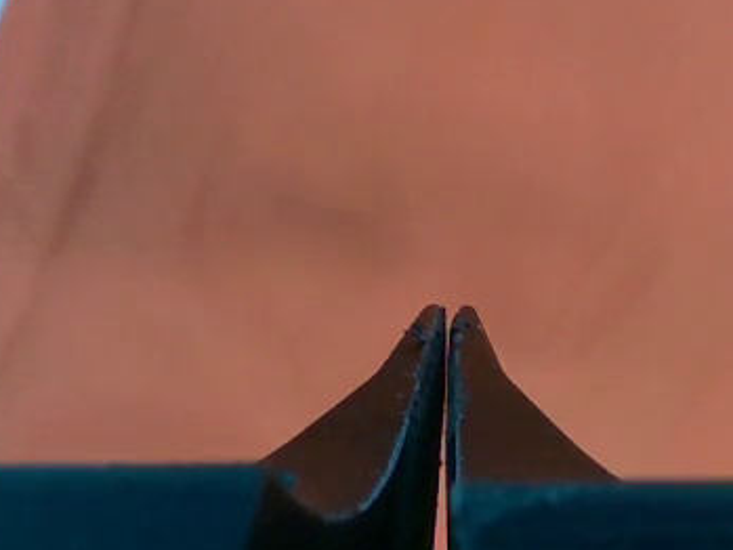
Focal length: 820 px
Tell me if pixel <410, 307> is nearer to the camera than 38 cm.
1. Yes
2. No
1

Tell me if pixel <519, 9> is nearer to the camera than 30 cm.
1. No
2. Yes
2

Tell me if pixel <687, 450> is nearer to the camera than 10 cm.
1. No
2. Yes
1

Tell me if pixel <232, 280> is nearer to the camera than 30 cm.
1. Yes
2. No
1

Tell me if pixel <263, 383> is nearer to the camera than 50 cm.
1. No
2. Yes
2

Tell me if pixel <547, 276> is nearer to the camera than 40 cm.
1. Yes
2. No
1

